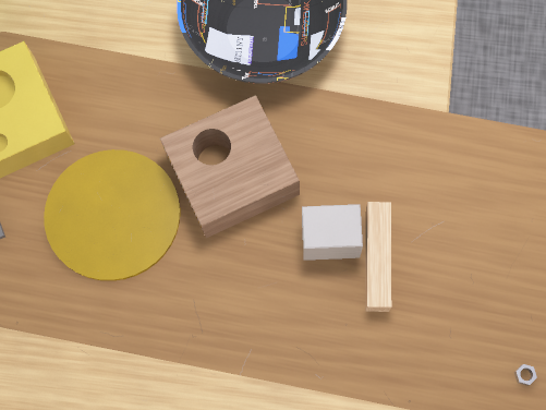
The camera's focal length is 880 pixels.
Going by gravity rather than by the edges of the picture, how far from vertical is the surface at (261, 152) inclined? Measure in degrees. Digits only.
90
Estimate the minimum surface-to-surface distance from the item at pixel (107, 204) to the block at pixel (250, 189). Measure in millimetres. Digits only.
5
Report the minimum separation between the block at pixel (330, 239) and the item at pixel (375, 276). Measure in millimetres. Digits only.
4
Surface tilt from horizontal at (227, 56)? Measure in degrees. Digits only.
41
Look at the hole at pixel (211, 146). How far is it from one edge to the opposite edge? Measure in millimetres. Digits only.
28
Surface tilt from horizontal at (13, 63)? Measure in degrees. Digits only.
0
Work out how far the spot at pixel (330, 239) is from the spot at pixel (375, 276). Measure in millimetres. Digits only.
42
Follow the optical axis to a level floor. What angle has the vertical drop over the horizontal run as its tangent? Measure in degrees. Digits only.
73
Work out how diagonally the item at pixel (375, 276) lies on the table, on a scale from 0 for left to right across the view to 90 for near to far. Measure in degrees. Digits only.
88
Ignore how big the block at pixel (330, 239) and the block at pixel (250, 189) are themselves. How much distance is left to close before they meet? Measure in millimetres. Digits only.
18
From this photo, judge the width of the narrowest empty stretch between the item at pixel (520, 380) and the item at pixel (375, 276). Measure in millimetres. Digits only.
96
